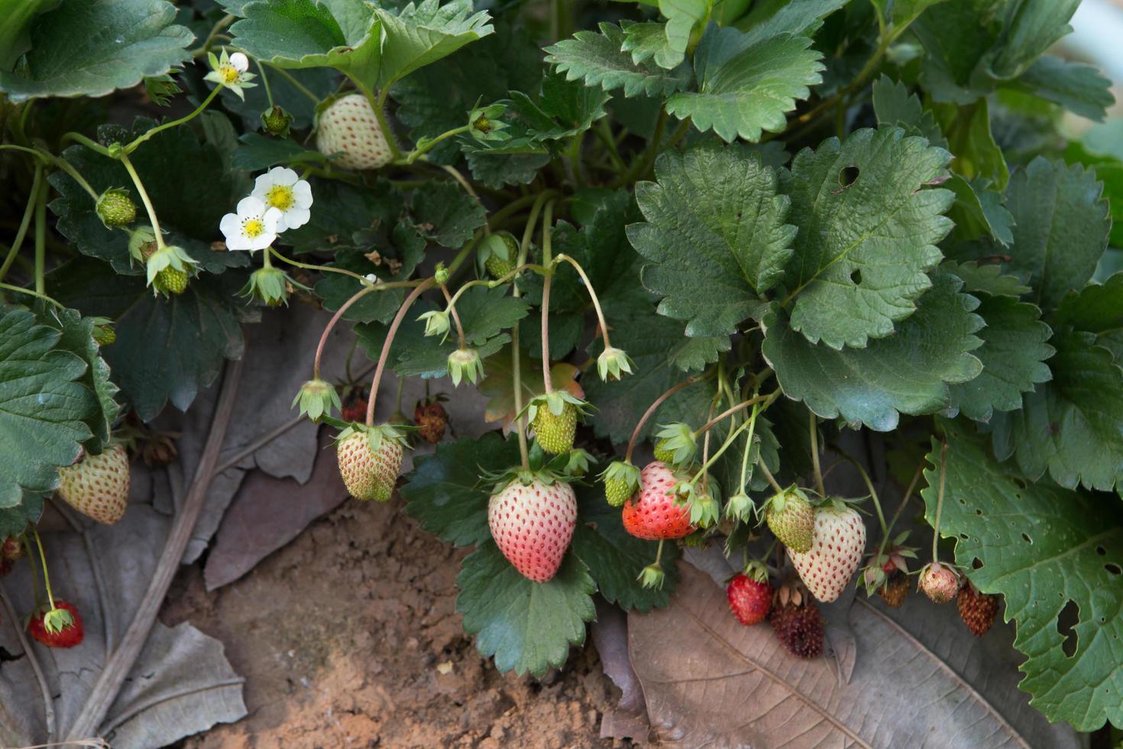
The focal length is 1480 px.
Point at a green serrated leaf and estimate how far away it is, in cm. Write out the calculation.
Position in the image: (864, 234)
Endpoints: (833, 346), (891, 128)
Apparent size = sqrt((891 - 833)**2 + (346 - 128)**2) = 226 px
True size ~ 7.6 cm
Distance from the camera = focal length * true size / apparent size = 1480 * 7.6 / 226 = 49.8 cm
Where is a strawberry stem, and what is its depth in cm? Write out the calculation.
Position in the image: (389, 344)
Endpoints: (366, 425), (425, 279)
Apparent size = sqrt((425 - 366)**2 + (425 - 279)**2) = 157 px
True size ~ 5.6 cm
Distance from the camera = focal length * true size / apparent size = 1480 * 5.6 / 157 = 52.8 cm
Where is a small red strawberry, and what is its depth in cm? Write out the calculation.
Position in the image: (533, 526)
Endpoints: (532, 481), (537, 582)
Apparent size = sqrt((537 - 532)**2 + (582 - 481)**2) = 101 px
True size ~ 3.5 cm
Distance from the camera = focal length * true size / apparent size = 1480 * 3.5 / 101 = 51.3 cm
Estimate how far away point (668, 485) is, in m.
0.499
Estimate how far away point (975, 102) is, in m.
0.604
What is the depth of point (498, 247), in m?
0.548
